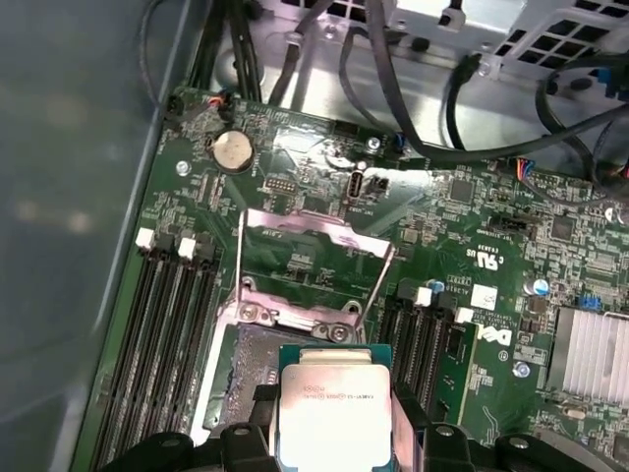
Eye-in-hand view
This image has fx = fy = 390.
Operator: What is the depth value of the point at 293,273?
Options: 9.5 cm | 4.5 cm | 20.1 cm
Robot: 20.1 cm
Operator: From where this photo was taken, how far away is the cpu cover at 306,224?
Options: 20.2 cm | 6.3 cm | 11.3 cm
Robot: 20.2 cm
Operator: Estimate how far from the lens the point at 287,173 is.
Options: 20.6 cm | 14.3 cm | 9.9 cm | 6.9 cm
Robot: 20.6 cm
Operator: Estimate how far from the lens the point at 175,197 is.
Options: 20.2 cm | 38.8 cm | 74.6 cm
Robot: 20.2 cm
